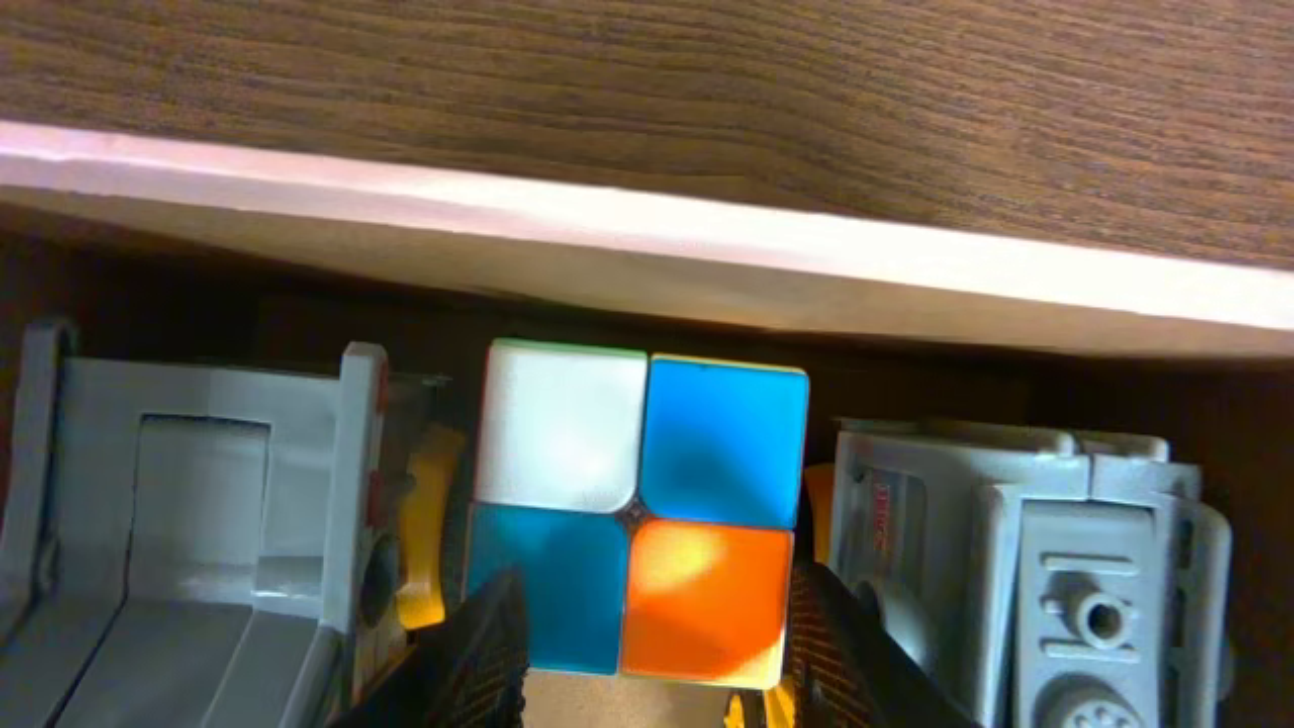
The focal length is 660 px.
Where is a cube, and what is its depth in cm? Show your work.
Position in the image: (563, 391)
Edge pixels: (553, 509), (569, 346)
Span in the image = √((569 − 553)² + (509 − 346)²) = 164 px
True span ≈ 2.5 cm
Distance = focal length × true span / span in the image = 660 × 2.5 / 164 = 10.1 cm
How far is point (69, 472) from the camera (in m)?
0.088
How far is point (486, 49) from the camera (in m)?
0.155
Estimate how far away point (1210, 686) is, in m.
0.083
